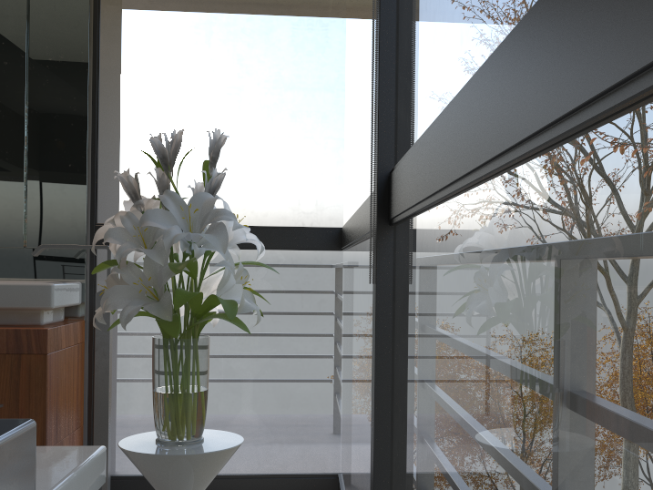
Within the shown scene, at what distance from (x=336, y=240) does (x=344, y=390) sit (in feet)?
4.69

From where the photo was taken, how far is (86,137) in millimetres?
3185

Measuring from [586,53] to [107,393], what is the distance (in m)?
2.71

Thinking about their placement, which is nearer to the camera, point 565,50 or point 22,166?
point 565,50

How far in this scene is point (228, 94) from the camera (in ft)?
18.2

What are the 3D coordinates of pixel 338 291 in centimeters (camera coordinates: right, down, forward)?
(13, 52, 891)

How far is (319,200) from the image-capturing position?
224 inches

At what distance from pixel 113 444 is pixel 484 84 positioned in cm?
730

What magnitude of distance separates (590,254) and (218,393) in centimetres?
314

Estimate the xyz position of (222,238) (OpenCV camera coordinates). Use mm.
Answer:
(-237, -15, 1870)

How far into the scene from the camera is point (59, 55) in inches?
126

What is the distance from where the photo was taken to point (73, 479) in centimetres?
160

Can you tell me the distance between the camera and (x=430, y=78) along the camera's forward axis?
1756 mm

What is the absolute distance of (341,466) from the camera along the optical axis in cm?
453

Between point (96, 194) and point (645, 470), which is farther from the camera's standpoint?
point (96, 194)

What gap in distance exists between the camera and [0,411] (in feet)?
8.82

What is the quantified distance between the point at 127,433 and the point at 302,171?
12.0 ft

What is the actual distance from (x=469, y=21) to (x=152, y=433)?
1.30 metres

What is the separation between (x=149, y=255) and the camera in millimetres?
1886

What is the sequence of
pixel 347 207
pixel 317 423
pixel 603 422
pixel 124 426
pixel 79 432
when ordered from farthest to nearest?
pixel 317 423
pixel 124 426
pixel 347 207
pixel 79 432
pixel 603 422

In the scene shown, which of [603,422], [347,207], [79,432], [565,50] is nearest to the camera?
[565,50]

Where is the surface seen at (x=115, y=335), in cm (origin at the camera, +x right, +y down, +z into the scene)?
(-193, 83, 751)

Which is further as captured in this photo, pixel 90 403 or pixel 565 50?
pixel 90 403
